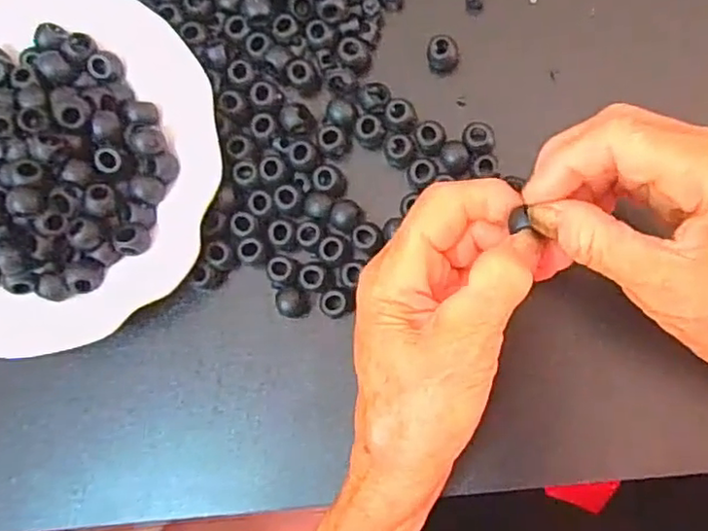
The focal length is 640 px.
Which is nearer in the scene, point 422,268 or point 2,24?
point 422,268

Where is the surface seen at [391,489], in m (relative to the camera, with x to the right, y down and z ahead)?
(0.016, 0.085, 0.246)

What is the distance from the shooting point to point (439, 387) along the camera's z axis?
23.1 cm

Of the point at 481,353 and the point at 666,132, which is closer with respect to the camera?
the point at 666,132

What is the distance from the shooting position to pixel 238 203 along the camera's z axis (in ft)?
1.08

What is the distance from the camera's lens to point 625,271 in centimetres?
21.8

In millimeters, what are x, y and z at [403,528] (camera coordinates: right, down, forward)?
(22, 109, 267)

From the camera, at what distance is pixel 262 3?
326 mm

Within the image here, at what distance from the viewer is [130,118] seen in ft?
1.08

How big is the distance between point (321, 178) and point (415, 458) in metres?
0.14

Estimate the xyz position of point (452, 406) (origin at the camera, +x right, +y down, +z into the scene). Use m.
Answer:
(0.037, 0.051, 0.233)

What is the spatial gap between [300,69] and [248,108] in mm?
33

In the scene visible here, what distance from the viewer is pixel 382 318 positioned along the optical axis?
246mm

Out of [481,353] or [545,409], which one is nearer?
[481,353]

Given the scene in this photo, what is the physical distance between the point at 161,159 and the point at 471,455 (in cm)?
20.4

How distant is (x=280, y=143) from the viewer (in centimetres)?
32.8

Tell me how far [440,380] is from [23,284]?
0.717 feet

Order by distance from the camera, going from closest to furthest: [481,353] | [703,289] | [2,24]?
[703,289] → [481,353] → [2,24]

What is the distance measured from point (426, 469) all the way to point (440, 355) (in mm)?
45

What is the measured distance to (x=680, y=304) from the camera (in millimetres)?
207

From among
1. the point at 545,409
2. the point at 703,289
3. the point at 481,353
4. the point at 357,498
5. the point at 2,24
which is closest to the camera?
the point at 703,289

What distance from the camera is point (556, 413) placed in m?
0.31

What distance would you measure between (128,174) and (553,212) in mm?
205
